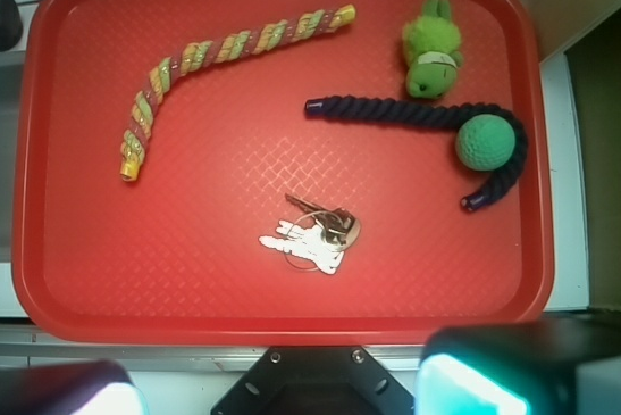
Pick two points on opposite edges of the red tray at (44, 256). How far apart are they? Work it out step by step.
Physical size ≈ 40.9 cm
Opposite edges: (17, 159), (547, 159)
Size in the image = 547 − 17 = 530 px
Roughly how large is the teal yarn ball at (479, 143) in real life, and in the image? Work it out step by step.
Physical size ≈ 4.2 cm
Opposite edges: (455, 143), (515, 143)
Size in the image = 515 − 455 = 60 px
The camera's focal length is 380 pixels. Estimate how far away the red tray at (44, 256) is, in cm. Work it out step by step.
Depth = focal length × physical size / size in the image = 380 × 40.9 / 530 = 29.3 cm
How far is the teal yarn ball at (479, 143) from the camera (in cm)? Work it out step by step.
Depth = focal length × physical size / size in the image = 380 × 4.2 / 60 = 26.6 cm
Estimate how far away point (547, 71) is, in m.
0.304
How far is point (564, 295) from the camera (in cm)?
29.5
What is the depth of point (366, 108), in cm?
28.3
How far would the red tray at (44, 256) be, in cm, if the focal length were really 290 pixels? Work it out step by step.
Depth = focal length × physical size / size in the image = 290 × 40.9 / 530 = 22.4 cm
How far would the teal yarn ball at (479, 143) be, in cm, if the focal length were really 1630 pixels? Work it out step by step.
Depth = focal length × physical size / size in the image = 1630 × 4.2 / 60 = 114.1 cm
